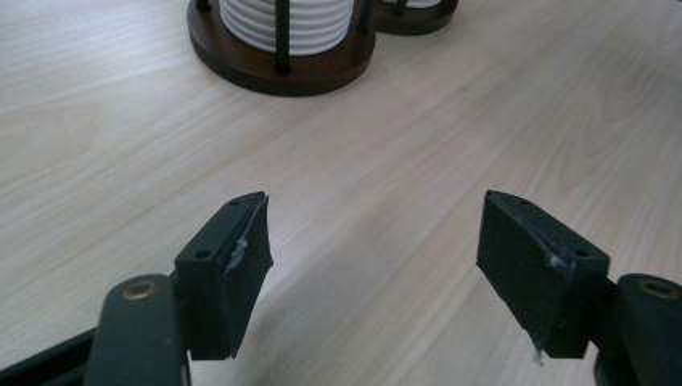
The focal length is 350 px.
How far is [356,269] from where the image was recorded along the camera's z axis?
138 millimetres

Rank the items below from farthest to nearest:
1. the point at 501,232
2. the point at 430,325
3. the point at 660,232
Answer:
the point at 660,232 → the point at 430,325 → the point at 501,232

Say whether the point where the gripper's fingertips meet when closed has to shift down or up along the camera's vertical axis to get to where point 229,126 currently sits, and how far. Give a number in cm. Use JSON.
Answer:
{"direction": "up", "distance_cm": 3.9}

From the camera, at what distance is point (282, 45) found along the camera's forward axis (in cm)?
16.3

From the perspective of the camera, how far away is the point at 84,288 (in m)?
0.12

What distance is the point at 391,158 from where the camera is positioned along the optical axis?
0.17m

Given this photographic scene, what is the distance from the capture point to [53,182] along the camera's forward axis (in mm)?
135

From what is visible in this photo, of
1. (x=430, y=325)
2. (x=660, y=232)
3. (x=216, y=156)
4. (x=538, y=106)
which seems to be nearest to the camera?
(x=430, y=325)

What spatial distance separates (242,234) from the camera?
7.8 centimetres

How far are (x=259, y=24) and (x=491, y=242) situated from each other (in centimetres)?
14.9

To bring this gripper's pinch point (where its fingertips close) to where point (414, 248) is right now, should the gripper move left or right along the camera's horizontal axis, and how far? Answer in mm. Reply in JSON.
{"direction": "right", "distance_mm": 21}

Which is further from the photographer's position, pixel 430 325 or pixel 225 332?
pixel 430 325

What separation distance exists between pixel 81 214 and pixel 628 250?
243 millimetres

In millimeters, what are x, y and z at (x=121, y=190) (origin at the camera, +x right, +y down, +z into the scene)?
(-87, -1, 138)

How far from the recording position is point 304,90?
0.597ft

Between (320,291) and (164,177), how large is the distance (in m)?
0.08

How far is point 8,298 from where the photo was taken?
0.11 metres

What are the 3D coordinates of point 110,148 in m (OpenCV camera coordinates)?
(-0.098, -0.019, 0.147)

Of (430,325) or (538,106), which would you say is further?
(538,106)

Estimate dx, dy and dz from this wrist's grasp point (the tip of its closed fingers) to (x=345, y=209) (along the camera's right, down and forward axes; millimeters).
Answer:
(-8, 0, 39)

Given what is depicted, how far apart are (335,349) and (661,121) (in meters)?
0.28

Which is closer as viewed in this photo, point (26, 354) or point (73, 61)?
point (26, 354)

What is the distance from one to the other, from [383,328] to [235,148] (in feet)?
0.33

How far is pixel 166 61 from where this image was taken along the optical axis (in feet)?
0.59

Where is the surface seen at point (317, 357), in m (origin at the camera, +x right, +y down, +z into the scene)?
(-0.008, 0.056, 0.118)

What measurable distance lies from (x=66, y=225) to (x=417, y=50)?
0.21 m

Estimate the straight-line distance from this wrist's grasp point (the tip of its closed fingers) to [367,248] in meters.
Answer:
0.03
